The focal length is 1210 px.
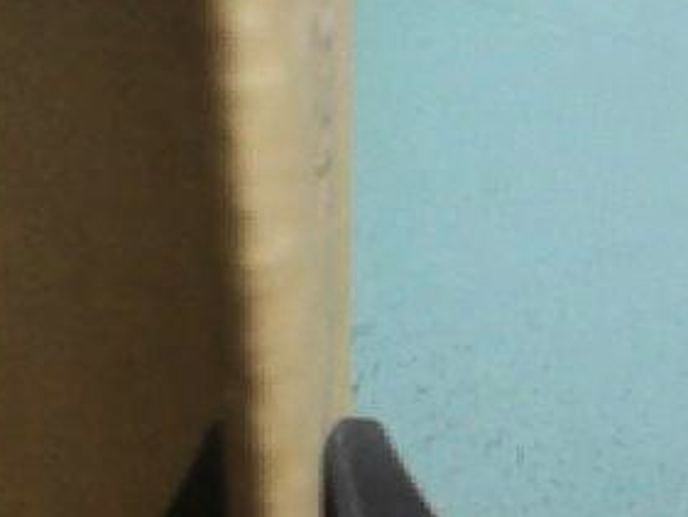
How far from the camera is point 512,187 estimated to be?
465 millimetres

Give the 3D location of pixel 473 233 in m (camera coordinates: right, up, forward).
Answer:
(0.048, 0.009, 0.455)

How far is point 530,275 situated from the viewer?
1.475 feet

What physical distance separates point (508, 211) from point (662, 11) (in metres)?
0.121

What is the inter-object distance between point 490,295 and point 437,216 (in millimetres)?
36

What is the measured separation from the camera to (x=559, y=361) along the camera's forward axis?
43.6cm

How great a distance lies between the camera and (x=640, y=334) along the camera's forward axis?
0.444m

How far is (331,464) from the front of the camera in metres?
0.108

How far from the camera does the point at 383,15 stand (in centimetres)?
49.4

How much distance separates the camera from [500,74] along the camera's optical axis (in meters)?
0.487

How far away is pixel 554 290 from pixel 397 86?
0.102 metres

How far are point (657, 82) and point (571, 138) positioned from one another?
47 millimetres

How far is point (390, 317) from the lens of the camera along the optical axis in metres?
0.437

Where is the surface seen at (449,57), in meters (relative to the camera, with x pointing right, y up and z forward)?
(0.043, 0.081, 0.489)

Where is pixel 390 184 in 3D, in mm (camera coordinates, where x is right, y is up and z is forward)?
(18, 28, 460)

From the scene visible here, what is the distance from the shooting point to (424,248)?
0.450 meters
